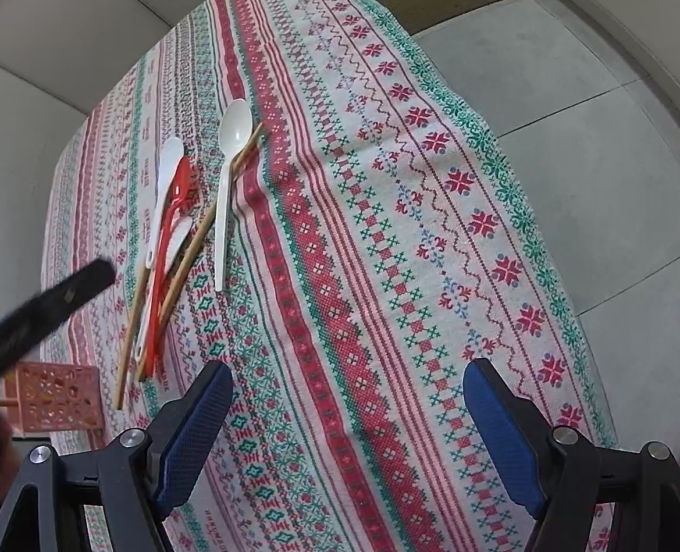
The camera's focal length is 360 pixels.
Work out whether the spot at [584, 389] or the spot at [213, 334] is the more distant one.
The spot at [213, 334] is farther.

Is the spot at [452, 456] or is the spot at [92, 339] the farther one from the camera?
The farther one is the spot at [92, 339].

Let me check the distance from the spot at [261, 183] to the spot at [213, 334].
Around 11 centimeters, point to point.

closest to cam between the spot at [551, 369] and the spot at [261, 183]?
Pretty sure it's the spot at [551, 369].

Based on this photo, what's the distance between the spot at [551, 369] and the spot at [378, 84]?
Approximately 21 centimeters.

